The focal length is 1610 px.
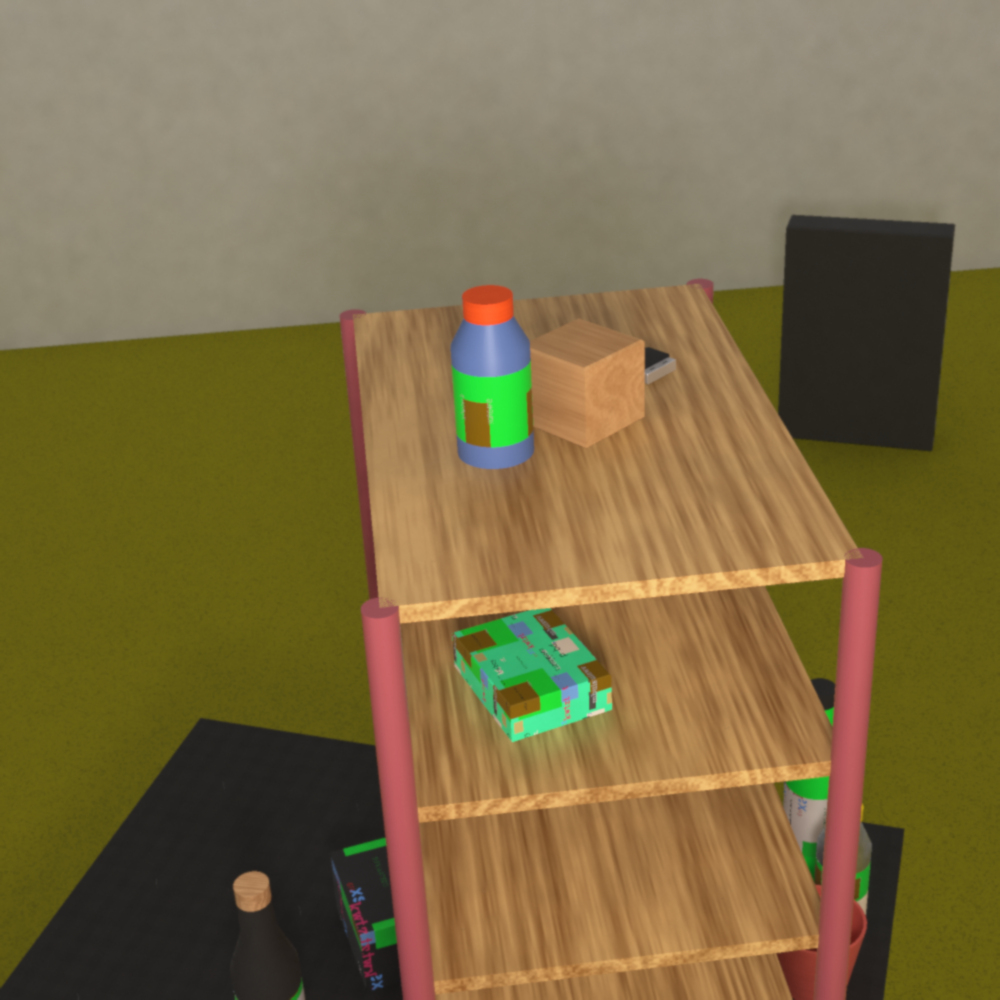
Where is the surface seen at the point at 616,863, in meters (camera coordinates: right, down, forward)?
(0.078, 0.243, 1.075)

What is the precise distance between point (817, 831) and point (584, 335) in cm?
78.7

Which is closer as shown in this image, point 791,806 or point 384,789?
point 384,789

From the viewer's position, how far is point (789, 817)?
1621mm

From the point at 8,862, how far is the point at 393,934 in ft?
4.480

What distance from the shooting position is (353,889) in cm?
156.7

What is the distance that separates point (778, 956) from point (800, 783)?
0.173 m

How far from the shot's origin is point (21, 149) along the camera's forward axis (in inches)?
167.15

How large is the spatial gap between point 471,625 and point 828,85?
11.904 ft

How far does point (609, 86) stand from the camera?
14.164 ft

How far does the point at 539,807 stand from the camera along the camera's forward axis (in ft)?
3.060

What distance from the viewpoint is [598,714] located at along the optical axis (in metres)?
0.990

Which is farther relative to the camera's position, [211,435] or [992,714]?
[211,435]

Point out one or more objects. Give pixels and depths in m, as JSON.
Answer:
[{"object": "cube", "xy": [586, 382], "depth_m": 0.973}]

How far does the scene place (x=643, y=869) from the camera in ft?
3.505

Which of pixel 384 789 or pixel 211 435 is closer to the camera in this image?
pixel 384 789

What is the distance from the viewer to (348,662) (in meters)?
3.125

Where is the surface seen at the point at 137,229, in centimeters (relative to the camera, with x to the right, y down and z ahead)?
(-99.0, -73.9, 438.4)
